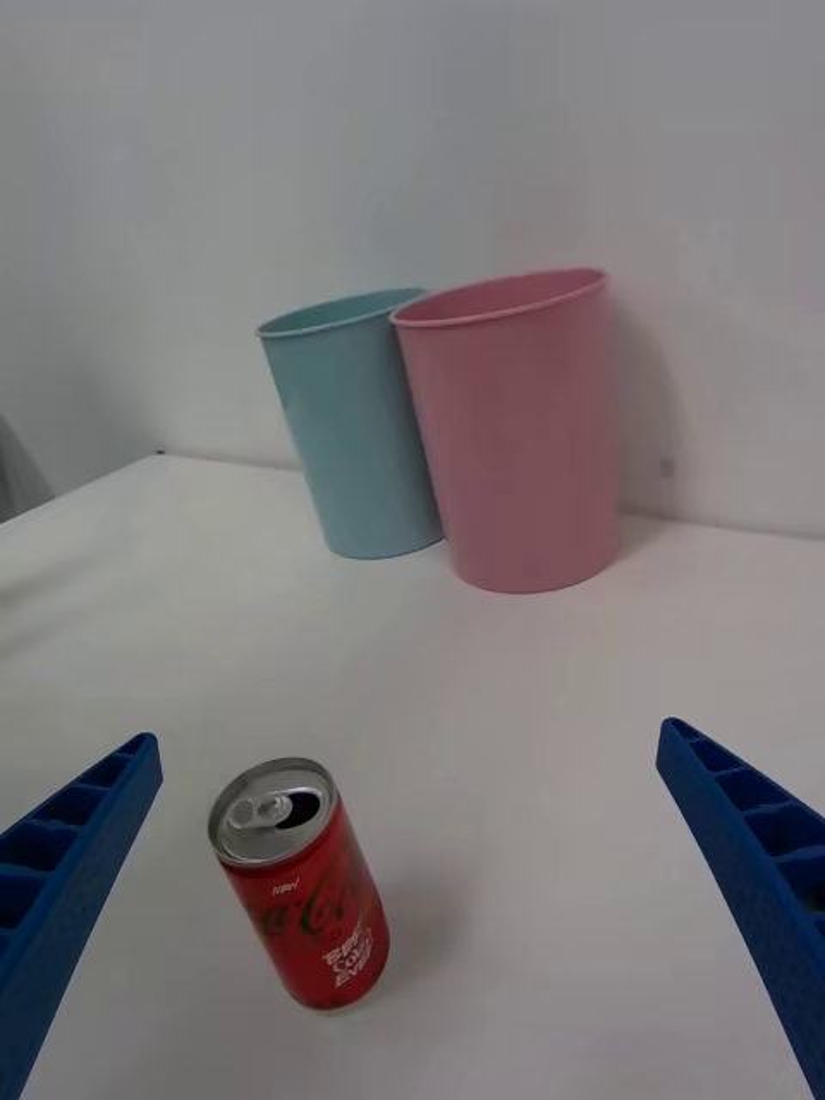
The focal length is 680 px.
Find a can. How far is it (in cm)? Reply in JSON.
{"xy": [305, 891], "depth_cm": 25.2}
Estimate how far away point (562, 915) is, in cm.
30.7
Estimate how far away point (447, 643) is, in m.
0.51
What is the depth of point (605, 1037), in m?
0.26
